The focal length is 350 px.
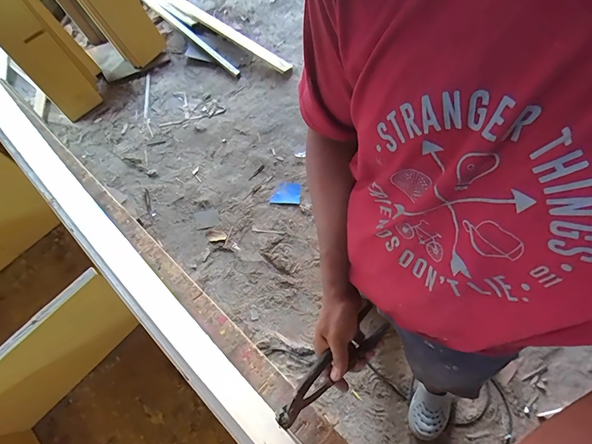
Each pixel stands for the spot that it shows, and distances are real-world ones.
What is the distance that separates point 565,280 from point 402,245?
0.499 feet

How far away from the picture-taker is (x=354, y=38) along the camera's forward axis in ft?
0.918

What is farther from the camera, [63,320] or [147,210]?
[147,210]

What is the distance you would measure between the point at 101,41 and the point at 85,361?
91.45 inches

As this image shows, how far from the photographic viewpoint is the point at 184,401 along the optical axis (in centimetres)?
57.3

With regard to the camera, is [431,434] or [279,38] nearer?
[431,434]

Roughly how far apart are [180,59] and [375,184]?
2129 mm

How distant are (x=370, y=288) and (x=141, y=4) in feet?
8.179

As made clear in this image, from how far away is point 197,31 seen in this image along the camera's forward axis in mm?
2135

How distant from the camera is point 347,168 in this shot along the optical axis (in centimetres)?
50.4

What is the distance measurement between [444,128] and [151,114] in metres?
2.004

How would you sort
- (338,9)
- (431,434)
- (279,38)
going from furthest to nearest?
(279,38)
(431,434)
(338,9)

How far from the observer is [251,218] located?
5.505 ft

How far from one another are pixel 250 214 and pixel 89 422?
117.8cm

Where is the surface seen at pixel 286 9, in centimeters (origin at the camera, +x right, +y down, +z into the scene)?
(-6.0, -136.8, 225.5)

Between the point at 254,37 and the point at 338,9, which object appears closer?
the point at 338,9

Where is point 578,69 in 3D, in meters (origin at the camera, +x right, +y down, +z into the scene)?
(0.143, -0.077, 0.177)

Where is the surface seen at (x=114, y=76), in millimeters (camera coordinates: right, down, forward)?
(-1055, -849, 2040)

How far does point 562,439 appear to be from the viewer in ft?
0.933

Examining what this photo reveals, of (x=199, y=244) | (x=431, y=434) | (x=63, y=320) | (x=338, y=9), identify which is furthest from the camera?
(x=199, y=244)

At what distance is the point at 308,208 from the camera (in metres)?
1.668

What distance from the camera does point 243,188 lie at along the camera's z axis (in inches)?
69.06

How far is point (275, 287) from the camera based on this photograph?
152.7 cm
